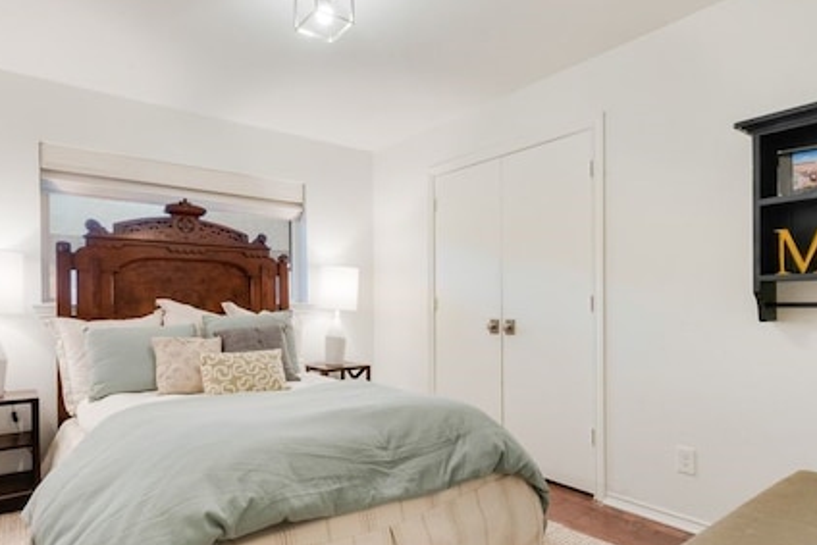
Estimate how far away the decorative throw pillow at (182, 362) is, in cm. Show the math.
Edges: (152, 347), (220, 347)
True size ≈ 35.5 cm
Apparent size = 220 − 152 = 68 px
Focal length ≈ 520 px
Depth = focal length × true size / apparent size = 520 × 35.5 / 68 = 271.5 cm
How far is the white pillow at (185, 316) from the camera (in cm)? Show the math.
Edges: (157, 298), (213, 315)
True size ≈ 36.6 cm
Apparent size = √((213 − 157)² + (315 − 298)²) = 59 px
Depth = focal length × true size / apparent size = 520 × 36.6 / 59 = 322.6 cm
